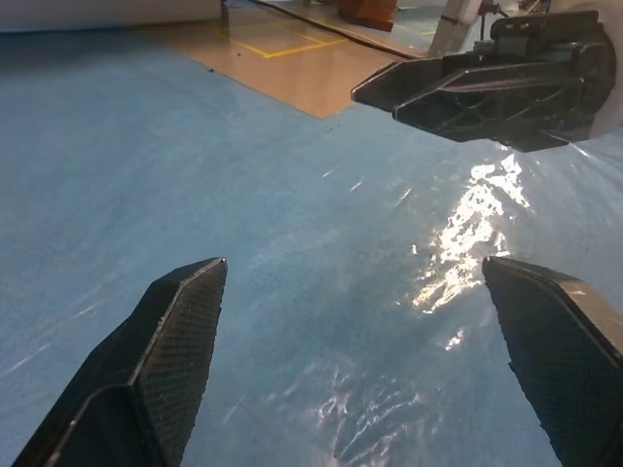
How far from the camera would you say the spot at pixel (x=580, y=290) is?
7 cm.
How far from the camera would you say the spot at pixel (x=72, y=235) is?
21 cm.
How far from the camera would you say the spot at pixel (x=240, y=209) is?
25 cm.
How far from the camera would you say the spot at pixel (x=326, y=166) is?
32 cm.
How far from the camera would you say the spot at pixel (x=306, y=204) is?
27 cm.
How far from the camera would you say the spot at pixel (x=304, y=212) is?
26 cm.
